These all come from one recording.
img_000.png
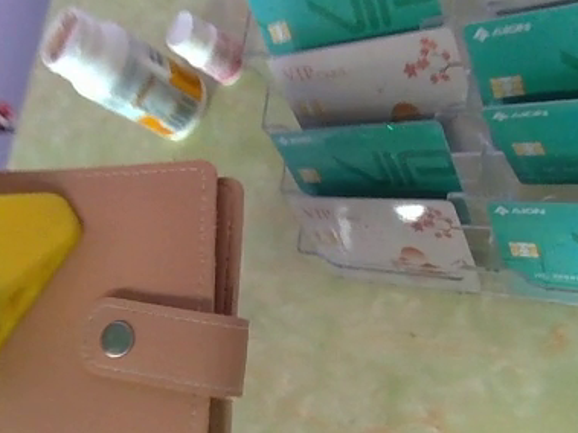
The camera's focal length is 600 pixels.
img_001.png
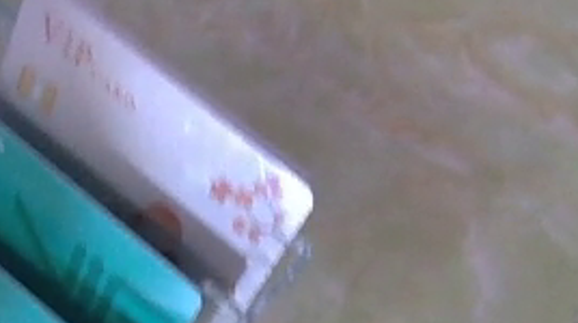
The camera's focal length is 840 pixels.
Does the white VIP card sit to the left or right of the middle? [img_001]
left
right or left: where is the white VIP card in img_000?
right
